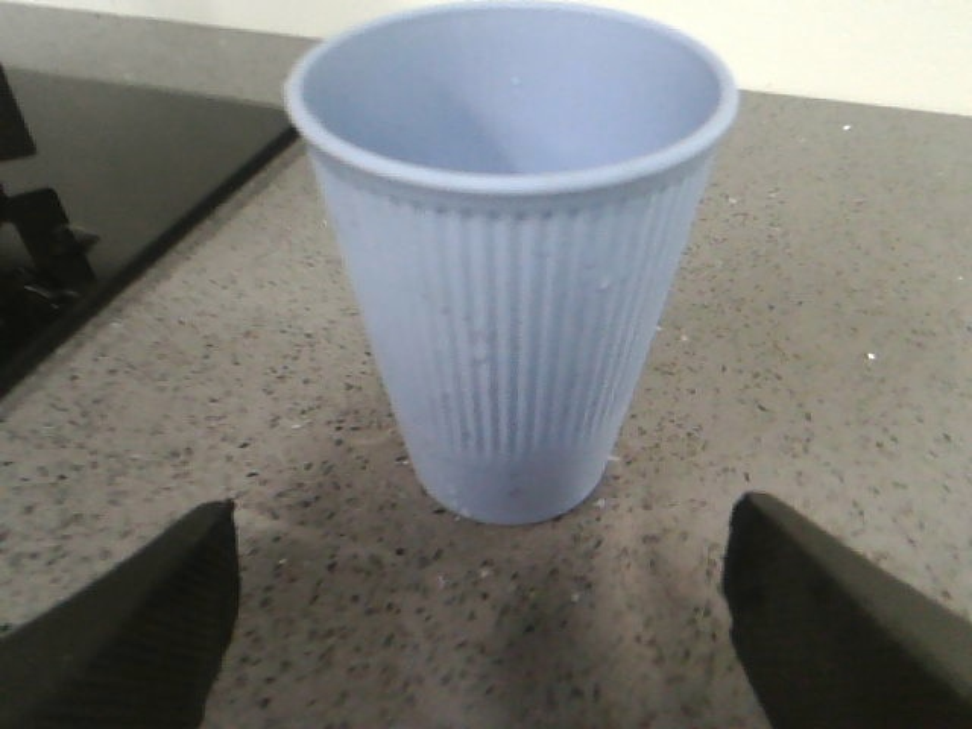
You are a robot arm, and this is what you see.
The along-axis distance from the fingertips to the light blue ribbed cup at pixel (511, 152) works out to three inches.
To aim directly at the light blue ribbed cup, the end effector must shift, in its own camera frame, up.
